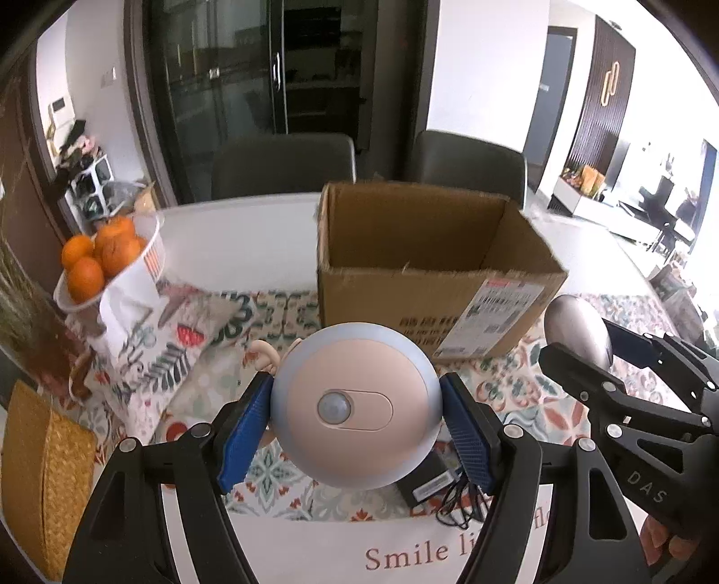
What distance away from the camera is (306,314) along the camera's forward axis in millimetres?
367

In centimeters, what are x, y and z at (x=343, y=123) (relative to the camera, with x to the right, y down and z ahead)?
(-15.2, -209.4, 268.2)

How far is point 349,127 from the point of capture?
2.72 meters

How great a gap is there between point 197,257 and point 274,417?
17.64 inches

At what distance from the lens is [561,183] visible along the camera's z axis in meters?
1.95

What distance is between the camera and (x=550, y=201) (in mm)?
2229

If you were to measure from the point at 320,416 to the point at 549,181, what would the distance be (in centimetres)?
323.1

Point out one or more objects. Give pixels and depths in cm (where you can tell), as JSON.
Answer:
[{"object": "patterned cloth", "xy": [516, 395], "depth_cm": 29.3}, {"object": "desk", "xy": [252, 229], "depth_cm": 49.3}, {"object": "round pink-and-blue night light", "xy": [354, 404], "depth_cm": 9.3}, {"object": "yellow woven mat", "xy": [40, 471]}, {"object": "floral fabric pouch", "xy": [166, 341], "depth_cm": 26.2}]

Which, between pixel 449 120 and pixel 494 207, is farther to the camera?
pixel 449 120

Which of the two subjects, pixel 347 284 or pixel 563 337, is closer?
pixel 563 337

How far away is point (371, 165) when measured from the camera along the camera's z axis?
60.99 inches

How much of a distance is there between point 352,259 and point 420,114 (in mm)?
1175

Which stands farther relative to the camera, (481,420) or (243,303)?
(243,303)

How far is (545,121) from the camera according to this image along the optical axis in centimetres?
238.6

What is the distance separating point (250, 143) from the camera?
1.834ft

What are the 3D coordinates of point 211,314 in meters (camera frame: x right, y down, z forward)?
(-0.182, 0.011, 0.313)

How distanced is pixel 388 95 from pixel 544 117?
9.485 feet

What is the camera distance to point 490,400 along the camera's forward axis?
0.950 feet
